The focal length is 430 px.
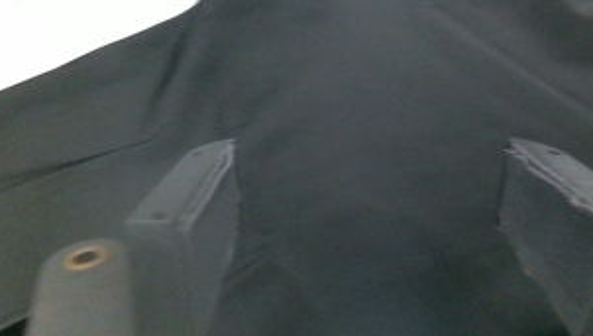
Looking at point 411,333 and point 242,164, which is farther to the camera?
point 242,164

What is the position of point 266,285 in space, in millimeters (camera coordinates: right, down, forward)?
(-9, 35, 131)

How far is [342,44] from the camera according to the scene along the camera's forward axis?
0.181m

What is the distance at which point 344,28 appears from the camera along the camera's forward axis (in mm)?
186

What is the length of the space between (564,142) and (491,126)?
2.5 cm

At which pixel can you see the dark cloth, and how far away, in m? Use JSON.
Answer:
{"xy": [377, 103], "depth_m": 0.162}

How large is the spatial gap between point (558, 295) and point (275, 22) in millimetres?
159

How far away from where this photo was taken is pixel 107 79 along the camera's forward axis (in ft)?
0.608

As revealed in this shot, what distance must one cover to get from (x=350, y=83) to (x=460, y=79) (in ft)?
0.144

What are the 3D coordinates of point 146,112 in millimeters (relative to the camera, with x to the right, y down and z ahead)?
(-59, -22, 173)

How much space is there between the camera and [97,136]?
0.169m

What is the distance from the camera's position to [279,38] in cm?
18.7

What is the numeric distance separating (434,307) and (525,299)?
0.026 meters

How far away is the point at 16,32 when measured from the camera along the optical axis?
8.29 inches

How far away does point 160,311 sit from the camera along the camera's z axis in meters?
0.064

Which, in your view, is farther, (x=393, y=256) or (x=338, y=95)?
(x=338, y=95)

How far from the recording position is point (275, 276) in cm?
13.3
